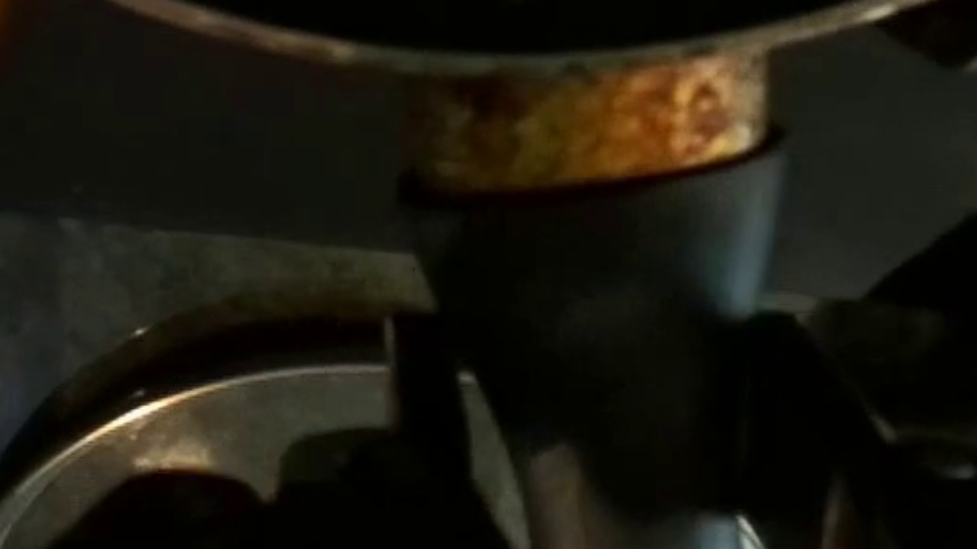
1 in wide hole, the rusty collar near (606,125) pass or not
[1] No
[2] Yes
[2] Yes
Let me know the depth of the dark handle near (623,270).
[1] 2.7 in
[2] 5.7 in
[2] 5.7 in
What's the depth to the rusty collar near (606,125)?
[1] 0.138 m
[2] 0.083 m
[1] 0.138 m
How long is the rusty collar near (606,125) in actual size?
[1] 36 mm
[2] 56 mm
[1] 36 mm
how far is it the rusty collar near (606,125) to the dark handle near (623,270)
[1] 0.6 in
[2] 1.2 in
[1] 0.6 in
